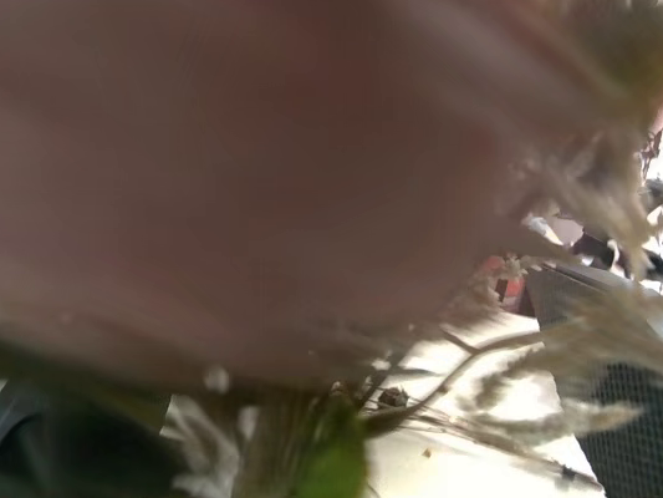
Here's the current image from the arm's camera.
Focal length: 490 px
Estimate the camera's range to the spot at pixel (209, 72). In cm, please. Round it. Approx. 11 cm
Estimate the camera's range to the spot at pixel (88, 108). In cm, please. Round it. Approx. 11 cm
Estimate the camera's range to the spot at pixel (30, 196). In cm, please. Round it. Approx. 12 cm
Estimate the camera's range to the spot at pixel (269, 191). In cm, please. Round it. Approx. 12 cm
